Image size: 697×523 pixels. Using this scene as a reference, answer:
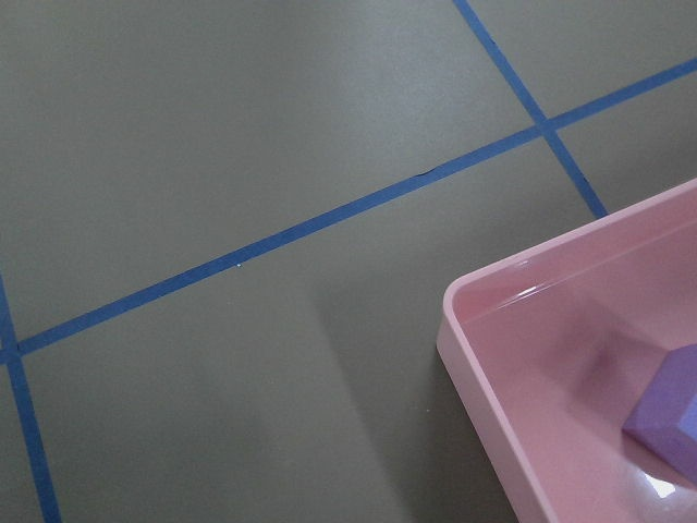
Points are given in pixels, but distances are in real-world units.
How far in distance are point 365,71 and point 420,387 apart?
239mm

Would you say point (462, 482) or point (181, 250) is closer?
point (462, 482)

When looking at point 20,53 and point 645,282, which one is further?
point 20,53

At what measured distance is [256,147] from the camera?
37.3 cm

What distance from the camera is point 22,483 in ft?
1.023

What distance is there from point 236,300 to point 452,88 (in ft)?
0.738

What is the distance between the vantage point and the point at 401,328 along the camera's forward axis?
0.333m

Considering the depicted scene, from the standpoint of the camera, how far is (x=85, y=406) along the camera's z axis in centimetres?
32.3

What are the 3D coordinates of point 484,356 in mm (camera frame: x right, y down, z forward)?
(87, 60, 325)

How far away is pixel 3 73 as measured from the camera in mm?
395

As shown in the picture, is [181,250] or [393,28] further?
[393,28]

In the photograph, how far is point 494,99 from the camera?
0.381m

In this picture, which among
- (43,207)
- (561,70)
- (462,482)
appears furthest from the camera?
(561,70)

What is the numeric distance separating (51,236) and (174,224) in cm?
8.7

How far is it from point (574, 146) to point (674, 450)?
0.210m

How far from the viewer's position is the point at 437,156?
0.369 meters

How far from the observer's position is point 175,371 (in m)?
0.329

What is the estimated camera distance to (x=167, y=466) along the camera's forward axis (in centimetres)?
31.3

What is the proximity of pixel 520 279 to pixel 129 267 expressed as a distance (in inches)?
10.09

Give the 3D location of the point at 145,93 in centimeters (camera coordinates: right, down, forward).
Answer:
(-15.6, -13.1, 38.7)

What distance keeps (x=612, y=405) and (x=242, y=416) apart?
0.232 m

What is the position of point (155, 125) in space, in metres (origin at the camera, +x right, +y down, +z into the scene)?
(-0.145, -0.103, 0.379)

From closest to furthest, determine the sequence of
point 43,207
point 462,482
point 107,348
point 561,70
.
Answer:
point 462,482
point 107,348
point 43,207
point 561,70
